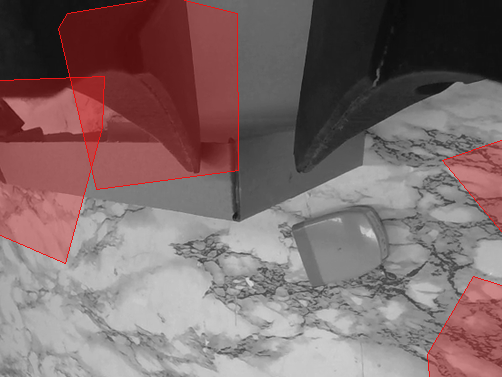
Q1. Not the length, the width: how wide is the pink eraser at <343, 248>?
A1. Roughly 2 inches

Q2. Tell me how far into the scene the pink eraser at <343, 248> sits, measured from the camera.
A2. Roughly 9 inches

